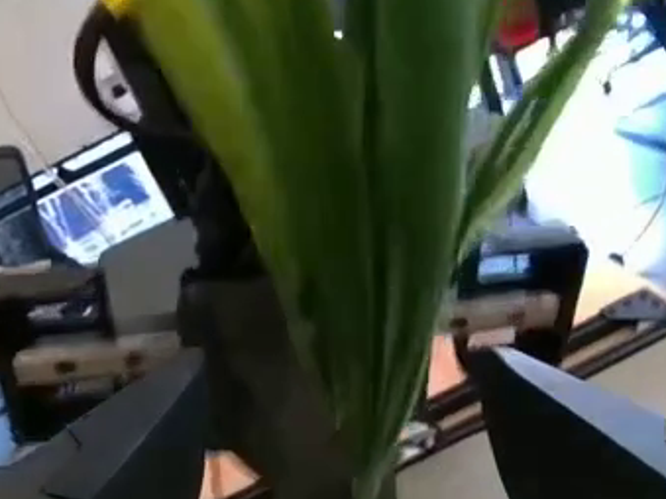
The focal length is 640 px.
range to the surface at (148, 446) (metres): 0.07
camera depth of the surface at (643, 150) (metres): 2.90
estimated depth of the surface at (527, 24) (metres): 2.23
